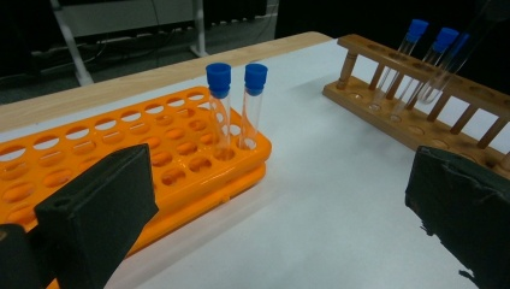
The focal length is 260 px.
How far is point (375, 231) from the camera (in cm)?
22.8
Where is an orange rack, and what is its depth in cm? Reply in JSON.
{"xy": [45, 158], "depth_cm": 19.9}
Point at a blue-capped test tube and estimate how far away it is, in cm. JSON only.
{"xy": [255, 70], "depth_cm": 18.4}
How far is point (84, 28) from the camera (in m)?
1.39
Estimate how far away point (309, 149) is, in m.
0.30
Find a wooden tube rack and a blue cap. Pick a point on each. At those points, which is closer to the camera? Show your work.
Wooden tube rack: pixel (420, 130), depth ≈ 32.1 cm
Blue cap: pixel (218, 69), depth ≈ 17.0 cm
Depths: 17.0 < 32.1
Closer to the camera: blue cap
